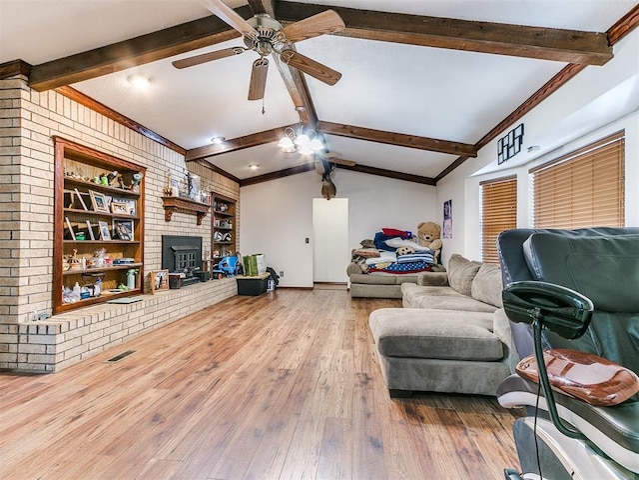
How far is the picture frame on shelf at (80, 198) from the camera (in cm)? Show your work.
Edges: (75, 188), (86, 211)
True size ≈ 26.7 cm
Size in the image = sqrt((86 - 75)^2 + (211 - 188)^2) = 25 px
Focal length ≈ 330 px
Distance from the camera = focal length * true size / size in the image = 330 * 26.7 / 25 = 352.4 cm
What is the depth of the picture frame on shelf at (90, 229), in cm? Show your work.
Edges: (87, 220), (93, 240)
True size ≈ 23.5 cm
Size in the image = sqrt((93 - 87)^2 + (240 - 220)^2) = 21 px
Distance from the camera = focal length * true size / size in the image = 330 * 23.5 / 21 = 369.3 cm
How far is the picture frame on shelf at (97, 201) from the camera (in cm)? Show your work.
Edges: (88, 190), (109, 212)
True size ≈ 33.8 cm
Size in the image = sqrt((109 - 88)^2 + (212 - 190)^2) = 30 px
Distance from the camera = focal length * true size / size in the image = 330 * 33.8 / 30 = 371.8 cm
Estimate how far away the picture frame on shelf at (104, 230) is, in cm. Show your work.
Edges: (101, 220), (106, 240)
True size ≈ 23.2 cm
Size in the image = sqrt((106 - 101)^2 + (240 - 220)^2) = 21 px
Distance from the camera = focal length * true size / size in the image = 330 * 23.2 / 21 = 364.6 cm
